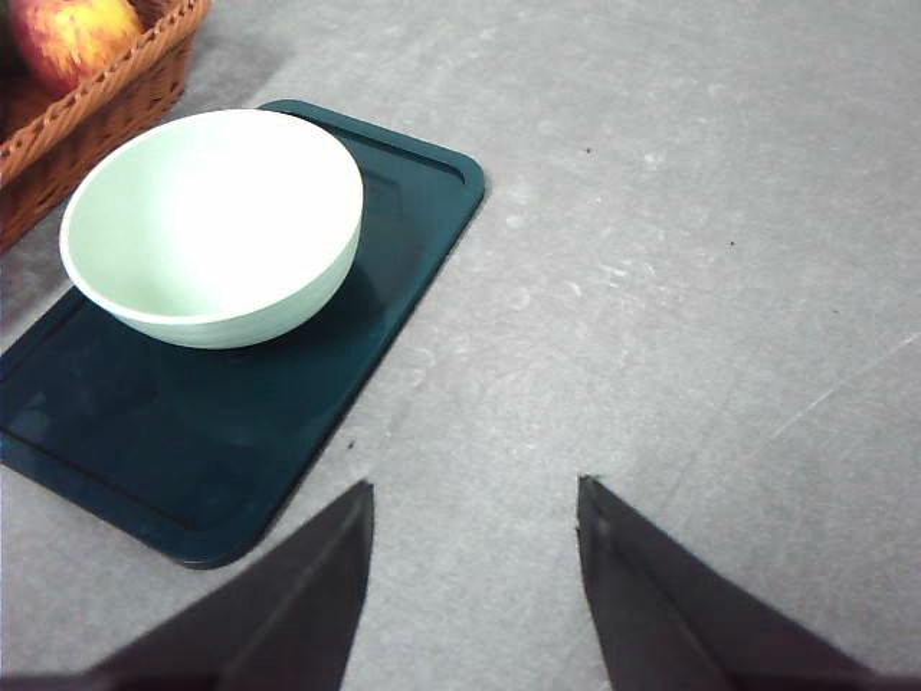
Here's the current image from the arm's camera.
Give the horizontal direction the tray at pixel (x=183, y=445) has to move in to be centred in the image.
right
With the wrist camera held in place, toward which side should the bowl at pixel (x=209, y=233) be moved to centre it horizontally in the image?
right
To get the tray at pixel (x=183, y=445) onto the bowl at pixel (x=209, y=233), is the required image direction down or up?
up
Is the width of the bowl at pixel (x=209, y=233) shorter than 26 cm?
yes
